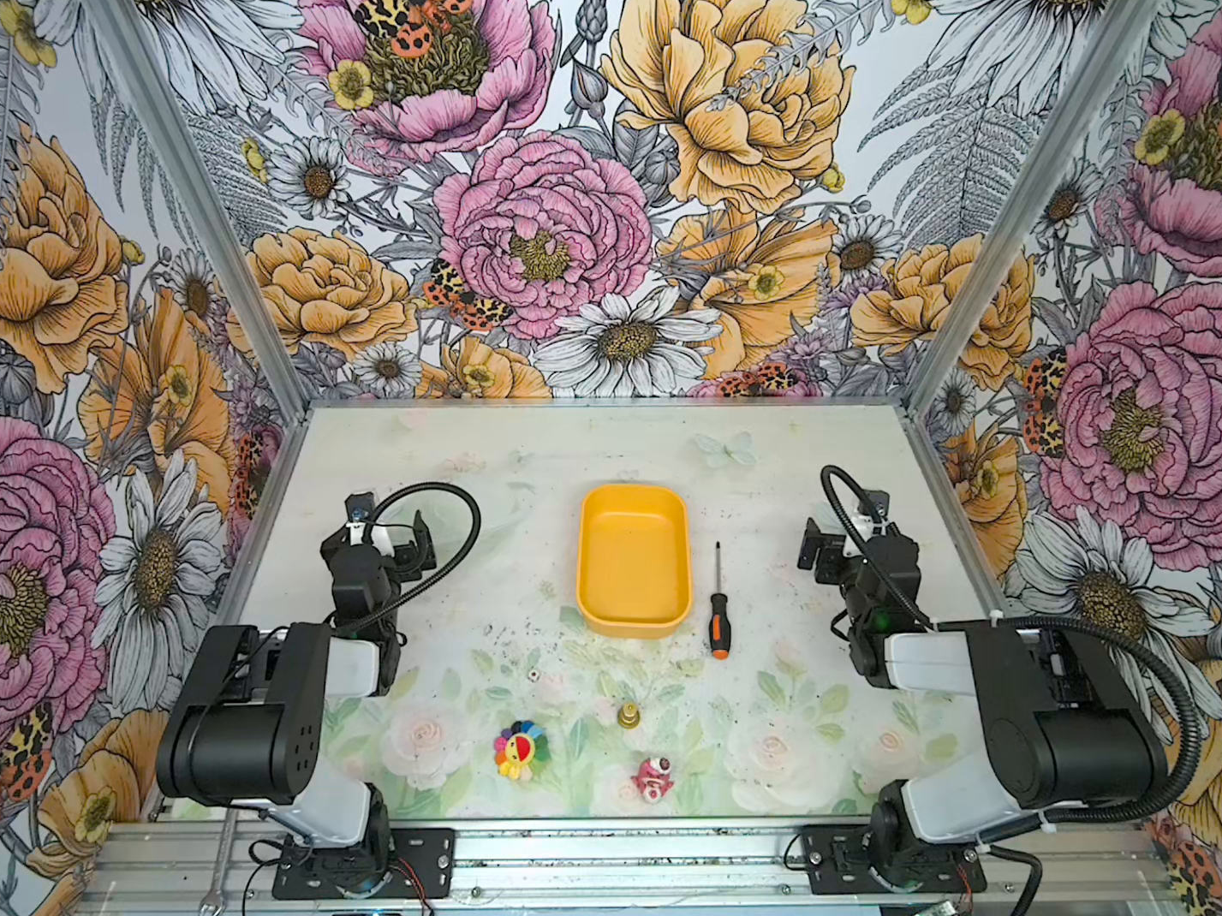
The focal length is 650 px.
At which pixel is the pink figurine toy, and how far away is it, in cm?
(653, 782), 77.4 cm
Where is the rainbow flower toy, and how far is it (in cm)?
(521, 749), 82.3 cm
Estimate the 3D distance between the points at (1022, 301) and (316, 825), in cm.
114.4
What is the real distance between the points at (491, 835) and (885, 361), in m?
1.032
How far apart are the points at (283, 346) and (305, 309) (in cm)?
9.9
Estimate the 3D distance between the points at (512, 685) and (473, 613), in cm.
12.4
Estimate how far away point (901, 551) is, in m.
0.740
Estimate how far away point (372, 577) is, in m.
0.725
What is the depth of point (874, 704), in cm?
87.3
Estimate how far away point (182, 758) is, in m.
0.448
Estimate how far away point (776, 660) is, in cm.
92.1
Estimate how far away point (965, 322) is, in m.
1.117
